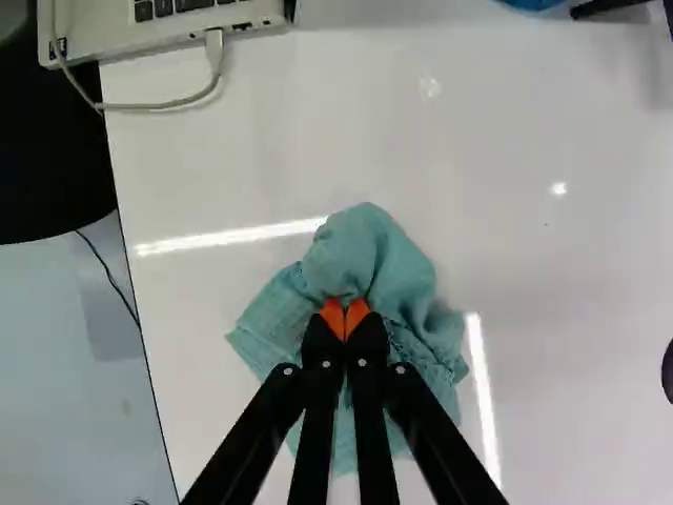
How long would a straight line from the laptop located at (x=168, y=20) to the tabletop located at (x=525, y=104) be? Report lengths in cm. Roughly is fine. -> About 31 cm
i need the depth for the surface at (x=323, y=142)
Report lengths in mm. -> About 213 mm
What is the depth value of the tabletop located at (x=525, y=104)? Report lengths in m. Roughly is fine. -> About 0.21 m
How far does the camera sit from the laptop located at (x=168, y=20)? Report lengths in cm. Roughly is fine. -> About 20 cm
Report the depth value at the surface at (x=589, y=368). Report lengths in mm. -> About 220 mm
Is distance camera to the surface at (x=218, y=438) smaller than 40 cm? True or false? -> True
